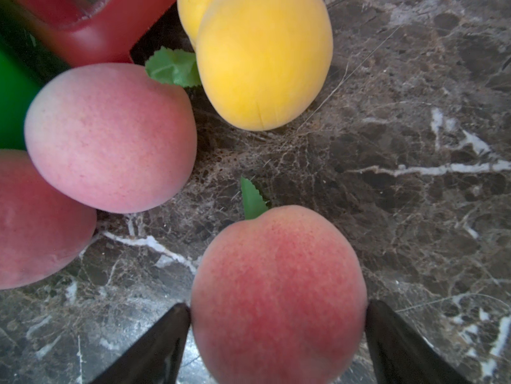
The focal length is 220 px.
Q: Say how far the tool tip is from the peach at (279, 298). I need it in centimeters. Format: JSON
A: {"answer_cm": 2.3}
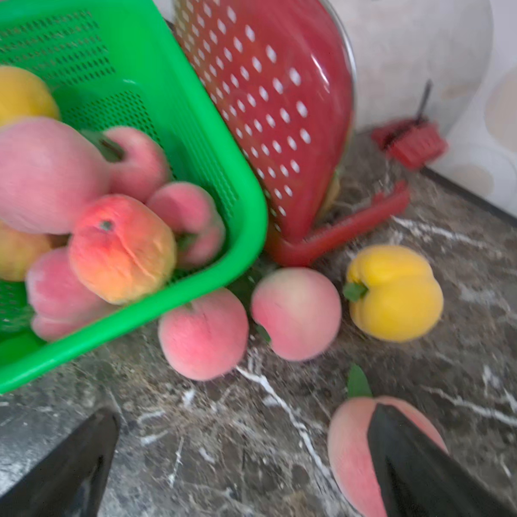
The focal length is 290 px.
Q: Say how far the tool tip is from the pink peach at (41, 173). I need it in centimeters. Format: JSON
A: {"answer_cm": 19.4}
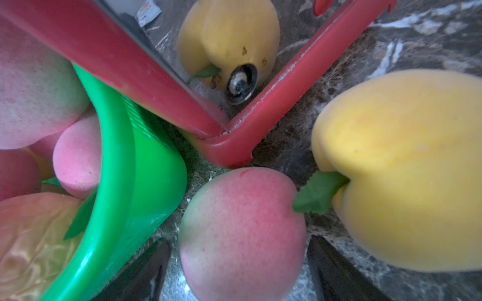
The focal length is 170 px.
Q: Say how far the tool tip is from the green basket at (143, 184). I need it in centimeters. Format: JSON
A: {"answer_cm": 7.0}
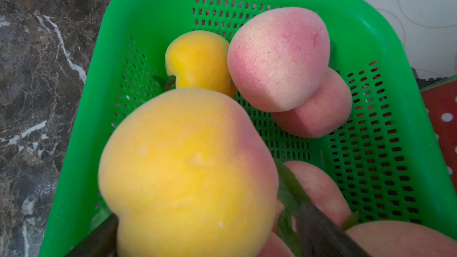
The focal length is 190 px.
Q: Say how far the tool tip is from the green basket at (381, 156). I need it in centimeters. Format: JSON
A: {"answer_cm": 17.0}
